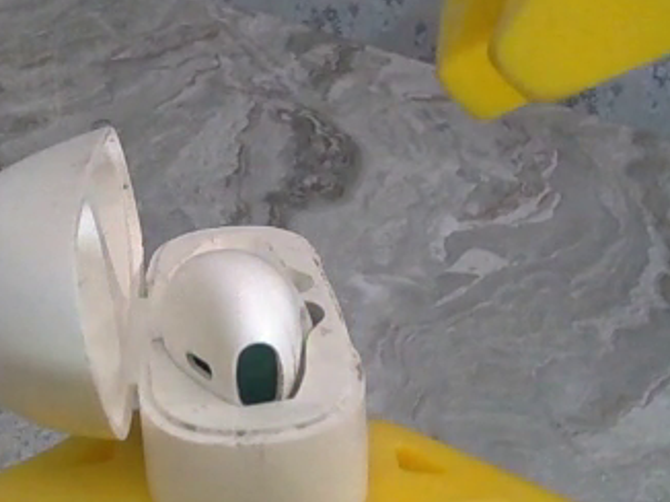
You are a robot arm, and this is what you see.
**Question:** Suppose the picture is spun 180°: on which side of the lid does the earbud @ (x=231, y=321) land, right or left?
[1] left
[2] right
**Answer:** 1

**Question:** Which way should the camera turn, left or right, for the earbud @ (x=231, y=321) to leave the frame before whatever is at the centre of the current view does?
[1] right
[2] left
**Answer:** 1

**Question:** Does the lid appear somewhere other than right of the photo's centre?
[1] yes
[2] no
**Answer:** 1

